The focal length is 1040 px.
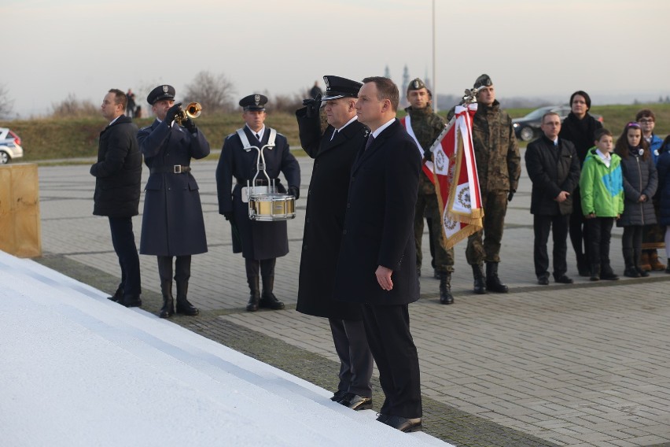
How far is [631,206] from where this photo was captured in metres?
11.3

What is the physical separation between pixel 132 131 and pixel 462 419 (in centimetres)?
522

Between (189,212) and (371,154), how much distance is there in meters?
4.28

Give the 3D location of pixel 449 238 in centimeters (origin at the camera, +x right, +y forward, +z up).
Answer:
(101, 921, -13)

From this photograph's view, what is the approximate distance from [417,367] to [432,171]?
4.52 m

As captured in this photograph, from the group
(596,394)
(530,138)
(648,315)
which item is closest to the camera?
(596,394)

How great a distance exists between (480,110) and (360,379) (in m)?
4.88

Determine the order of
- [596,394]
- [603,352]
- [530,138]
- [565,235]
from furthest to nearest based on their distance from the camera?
[530,138] → [565,235] → [603,352] → [596,394]

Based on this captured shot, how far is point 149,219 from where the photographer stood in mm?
9297

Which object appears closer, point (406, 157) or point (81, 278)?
point (406, 157)

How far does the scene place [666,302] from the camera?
9609mm

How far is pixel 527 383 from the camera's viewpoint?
21.7 feet

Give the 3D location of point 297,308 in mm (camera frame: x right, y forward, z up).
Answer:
(-218, 6066, -497)

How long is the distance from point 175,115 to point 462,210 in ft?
8.45

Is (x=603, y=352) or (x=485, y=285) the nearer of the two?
(x=603, y=352)

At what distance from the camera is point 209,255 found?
520 inches

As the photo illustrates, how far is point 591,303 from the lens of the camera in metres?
9.60

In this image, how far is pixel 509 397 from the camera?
6.29 meters

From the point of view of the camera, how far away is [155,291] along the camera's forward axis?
1055 centimetres

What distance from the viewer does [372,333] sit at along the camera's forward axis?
538cm

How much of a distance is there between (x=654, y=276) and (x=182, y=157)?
17.3ft

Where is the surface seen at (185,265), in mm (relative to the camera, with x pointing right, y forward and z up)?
(-1346, 9406, -380)

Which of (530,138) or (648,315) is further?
(530,138)
